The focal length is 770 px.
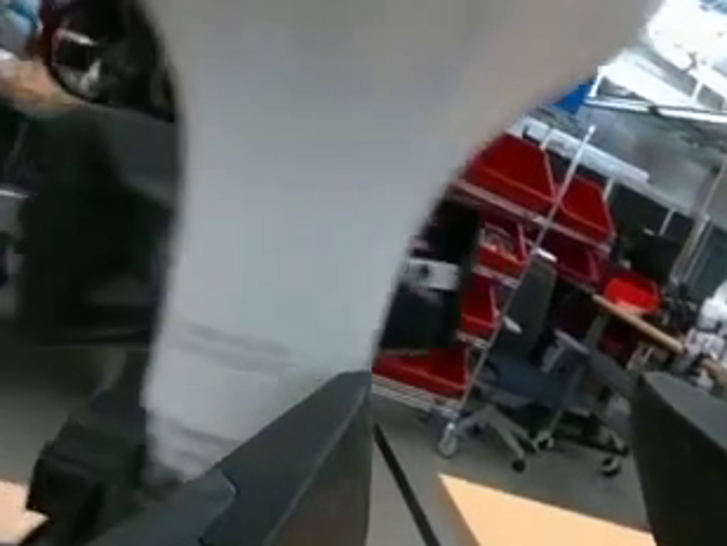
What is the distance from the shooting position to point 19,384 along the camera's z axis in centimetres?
247.3

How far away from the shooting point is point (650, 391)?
96 millimetres

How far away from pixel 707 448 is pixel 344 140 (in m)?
0.061

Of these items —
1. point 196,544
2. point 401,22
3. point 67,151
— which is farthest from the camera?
point 67,151

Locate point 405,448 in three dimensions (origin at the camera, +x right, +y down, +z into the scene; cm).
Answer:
(19.3, 76.7, 332.5)

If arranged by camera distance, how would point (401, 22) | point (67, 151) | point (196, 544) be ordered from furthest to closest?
1. point (67, 151)
2. point (401, 22)
3. point (196, 544)

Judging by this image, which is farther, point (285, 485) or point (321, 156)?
point (321, 156)

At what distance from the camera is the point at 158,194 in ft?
0.637

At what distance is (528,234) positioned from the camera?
3.515 m

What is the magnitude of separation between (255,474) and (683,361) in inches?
136.58

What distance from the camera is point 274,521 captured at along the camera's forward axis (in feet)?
0.208

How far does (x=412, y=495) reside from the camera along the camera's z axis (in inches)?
114.64

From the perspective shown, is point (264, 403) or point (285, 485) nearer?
point (285, 485)

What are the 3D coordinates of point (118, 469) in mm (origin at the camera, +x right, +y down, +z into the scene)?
(-162, 131, 524)

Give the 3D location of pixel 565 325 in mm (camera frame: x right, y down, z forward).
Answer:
(1104, 287, 4038)

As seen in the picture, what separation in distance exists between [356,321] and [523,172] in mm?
3433

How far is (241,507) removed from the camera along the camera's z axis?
6.6cm

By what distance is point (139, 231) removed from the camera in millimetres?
195

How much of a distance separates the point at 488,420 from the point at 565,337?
0.672 metres

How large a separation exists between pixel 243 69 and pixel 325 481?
57 mm

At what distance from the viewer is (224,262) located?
0.369 ft

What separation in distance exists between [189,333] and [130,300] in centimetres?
8.6
